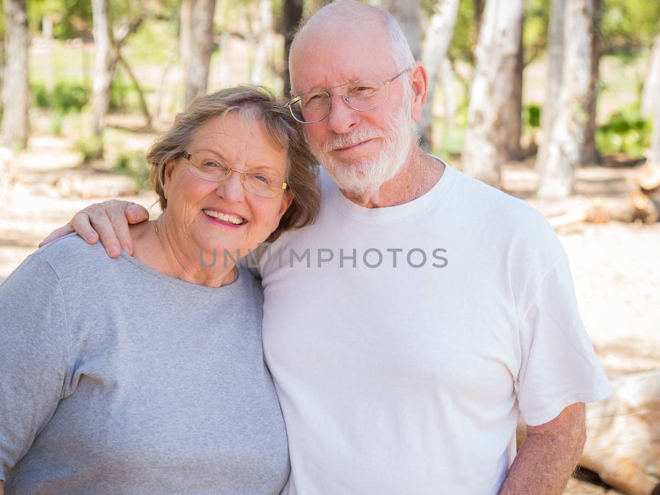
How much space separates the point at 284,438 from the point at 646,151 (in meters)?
20.6

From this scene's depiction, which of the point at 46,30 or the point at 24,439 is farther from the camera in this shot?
the point at 46,30

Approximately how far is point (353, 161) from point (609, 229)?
9.34 meters

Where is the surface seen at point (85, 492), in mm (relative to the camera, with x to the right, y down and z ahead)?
(-601, 602, 1994)

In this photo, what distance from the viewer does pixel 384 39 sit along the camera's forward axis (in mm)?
2285

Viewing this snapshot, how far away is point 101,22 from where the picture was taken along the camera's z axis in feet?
59.6

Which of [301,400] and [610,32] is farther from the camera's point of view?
[610,32]

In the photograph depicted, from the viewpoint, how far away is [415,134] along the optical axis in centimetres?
243

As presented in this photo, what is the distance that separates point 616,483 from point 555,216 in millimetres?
7550

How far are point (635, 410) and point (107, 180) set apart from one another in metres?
10.0

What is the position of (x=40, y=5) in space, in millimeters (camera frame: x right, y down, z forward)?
(-8438, -7054, 23736)

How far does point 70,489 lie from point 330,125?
3.82 ft

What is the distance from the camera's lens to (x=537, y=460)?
2178mm

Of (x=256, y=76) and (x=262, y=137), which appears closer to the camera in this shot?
(x=262, y=137)

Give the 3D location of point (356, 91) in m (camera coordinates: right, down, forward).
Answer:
(0.07, -0.43, 2.27)

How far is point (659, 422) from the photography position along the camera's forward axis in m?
3.87

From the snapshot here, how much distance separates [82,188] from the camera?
40.8 ft

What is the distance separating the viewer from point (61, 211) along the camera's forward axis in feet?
36.9

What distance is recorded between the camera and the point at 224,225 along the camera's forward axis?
2.20 m

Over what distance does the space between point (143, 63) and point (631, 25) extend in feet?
102

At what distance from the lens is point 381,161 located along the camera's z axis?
2.24 meters

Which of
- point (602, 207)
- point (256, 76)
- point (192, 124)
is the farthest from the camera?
point (256, 76)

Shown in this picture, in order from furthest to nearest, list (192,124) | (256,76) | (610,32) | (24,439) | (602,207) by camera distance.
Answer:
(256,76), (610,32), (602,207), (192,124), (24,439)
